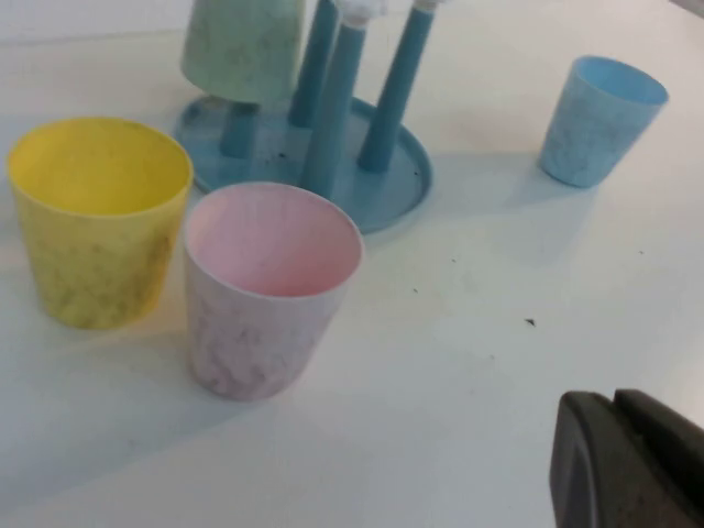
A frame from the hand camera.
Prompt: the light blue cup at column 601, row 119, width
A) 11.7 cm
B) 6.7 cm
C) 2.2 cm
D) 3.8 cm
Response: B

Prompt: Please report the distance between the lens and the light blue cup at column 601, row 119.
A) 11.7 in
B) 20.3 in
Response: B

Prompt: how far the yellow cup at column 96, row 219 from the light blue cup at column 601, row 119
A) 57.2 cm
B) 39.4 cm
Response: B

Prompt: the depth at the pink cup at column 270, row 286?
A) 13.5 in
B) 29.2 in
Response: A

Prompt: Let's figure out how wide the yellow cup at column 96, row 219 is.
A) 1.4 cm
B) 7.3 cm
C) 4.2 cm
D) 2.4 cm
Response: B

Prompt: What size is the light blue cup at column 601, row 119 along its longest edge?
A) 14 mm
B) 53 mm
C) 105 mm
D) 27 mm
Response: C

